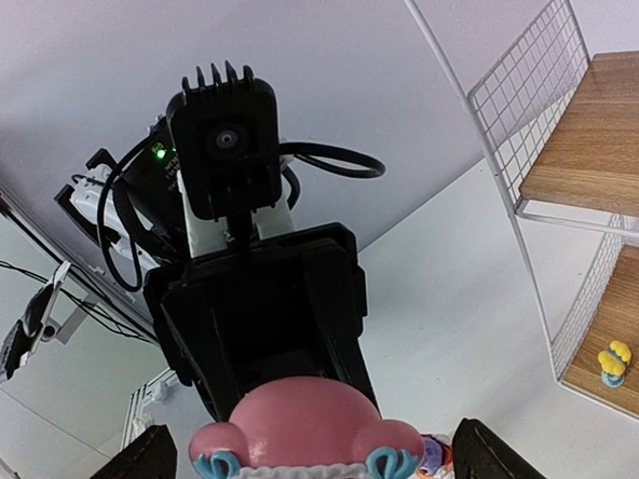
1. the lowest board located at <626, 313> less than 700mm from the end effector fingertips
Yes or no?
Yes.
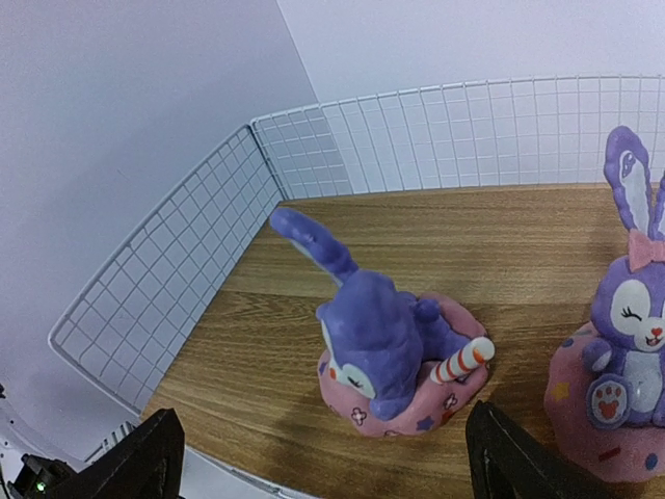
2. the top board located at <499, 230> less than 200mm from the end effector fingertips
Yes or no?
Yes.
